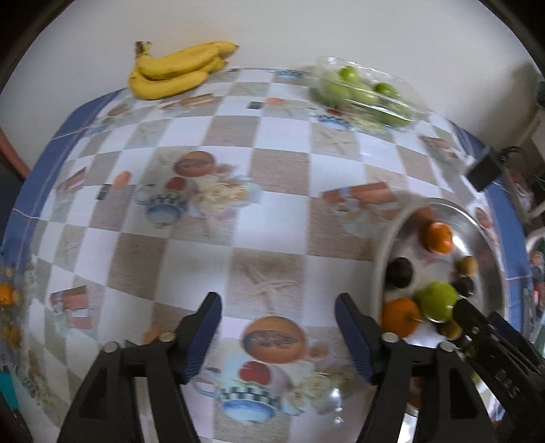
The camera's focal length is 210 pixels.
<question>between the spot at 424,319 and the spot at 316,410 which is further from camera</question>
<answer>the spot at 424,319</answer>
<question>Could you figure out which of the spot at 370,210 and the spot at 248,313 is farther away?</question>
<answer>the spot at 370,210</answer>
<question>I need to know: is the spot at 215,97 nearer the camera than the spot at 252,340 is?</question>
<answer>no</answer>
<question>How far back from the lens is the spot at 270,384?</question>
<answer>143 mm</answer>
